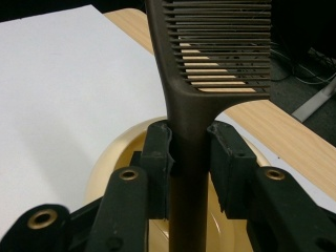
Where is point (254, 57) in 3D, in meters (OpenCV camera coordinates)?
(0.034, -0.027, 0.088)

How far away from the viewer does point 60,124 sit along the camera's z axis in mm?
240

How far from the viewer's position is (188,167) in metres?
0.091

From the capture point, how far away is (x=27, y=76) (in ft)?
0.916

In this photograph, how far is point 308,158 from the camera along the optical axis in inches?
10.88

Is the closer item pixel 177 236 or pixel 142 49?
pixel 177 236

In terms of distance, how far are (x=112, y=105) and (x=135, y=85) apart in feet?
0.148

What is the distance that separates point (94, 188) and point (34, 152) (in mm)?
161

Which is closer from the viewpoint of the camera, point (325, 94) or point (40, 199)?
point (40, 199)

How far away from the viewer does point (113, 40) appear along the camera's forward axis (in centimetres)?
35.3

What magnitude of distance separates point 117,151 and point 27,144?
15.3cm

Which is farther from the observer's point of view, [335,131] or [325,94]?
[325,94]

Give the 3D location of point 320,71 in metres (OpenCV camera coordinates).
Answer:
(1.064, -0.377, 1.570)

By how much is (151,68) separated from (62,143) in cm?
15.7

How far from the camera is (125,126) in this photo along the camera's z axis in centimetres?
24.8

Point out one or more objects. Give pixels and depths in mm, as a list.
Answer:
- dark brown comb (194, 105): 86 mm

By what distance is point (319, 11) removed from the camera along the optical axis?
119.3 centimetres

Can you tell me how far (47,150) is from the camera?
0.219m
